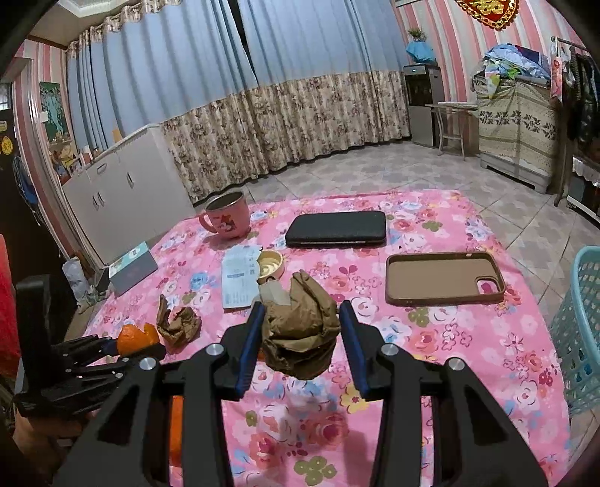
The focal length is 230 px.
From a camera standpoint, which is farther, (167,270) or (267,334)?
(167,270)

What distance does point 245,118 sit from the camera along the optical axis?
6.377ft

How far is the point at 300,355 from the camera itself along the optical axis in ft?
0.342

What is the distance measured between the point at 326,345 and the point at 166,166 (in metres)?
1.789

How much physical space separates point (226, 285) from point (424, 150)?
256.6 centimetres

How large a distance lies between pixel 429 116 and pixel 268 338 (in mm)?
2811

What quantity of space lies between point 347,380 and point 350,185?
5.394 ft

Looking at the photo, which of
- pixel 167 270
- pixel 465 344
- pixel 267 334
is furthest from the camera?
pixel 167 270

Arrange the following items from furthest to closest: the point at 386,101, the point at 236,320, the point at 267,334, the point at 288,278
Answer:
1. the point at 386,101
2. the point at 288,278
3. the point at 236,320
4. the point at 267,334

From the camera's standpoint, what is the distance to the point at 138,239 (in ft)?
5.154

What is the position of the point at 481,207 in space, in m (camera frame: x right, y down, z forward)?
(1.098, -0.236, 1.078)

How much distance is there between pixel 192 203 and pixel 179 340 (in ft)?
7.199

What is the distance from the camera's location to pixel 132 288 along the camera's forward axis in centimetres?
36.6

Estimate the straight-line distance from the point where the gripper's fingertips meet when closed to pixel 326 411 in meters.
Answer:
0.099

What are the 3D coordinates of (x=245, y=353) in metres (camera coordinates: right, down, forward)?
(-0.021, 0.040, 0.078)

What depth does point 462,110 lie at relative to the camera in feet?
5.240

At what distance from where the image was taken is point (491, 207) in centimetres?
104.8

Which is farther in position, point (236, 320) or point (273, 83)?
point (273, 83)

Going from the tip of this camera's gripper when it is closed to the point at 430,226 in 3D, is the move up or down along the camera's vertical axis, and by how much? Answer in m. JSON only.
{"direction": "up", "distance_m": 0.065}

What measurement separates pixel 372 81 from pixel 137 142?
2450mm

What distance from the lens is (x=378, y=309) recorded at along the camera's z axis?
226 millimetres

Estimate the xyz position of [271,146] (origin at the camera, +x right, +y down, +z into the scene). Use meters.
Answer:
(-0.294, -1.003, 2.172)

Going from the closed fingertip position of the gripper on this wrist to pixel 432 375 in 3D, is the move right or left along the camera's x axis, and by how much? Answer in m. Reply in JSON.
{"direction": "right", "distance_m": 0.045}

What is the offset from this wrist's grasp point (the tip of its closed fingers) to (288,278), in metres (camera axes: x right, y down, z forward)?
(-0.016, 0.006, 0.168)

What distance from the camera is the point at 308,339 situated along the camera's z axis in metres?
0.102

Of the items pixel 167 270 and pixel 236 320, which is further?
pixel 167 270

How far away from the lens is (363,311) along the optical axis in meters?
0.228
